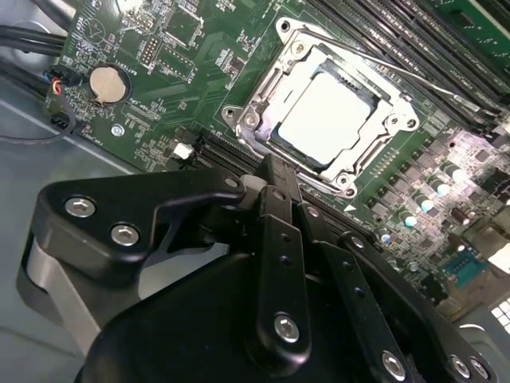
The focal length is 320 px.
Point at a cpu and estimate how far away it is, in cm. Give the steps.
Position in the image: (328, 119)
Endpoints: (303, 153), (349, 89)
Span in the image = √((349 − 303)² + (153 − 89)²) = 79 px
True span ≈ 4.4 cm
Distance = focal length × true span ÷ span in the image = 320 × 4.4 ÷ 79 = 17.8 cm
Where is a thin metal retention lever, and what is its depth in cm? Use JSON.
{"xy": [414, 76], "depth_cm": 17.6}
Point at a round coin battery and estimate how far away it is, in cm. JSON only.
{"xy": [107, 84], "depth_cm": 17.7}
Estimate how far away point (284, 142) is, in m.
0.195
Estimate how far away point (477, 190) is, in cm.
21.2
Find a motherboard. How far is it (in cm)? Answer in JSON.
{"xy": [200, 56], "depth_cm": 17.6}
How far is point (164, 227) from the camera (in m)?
0.092
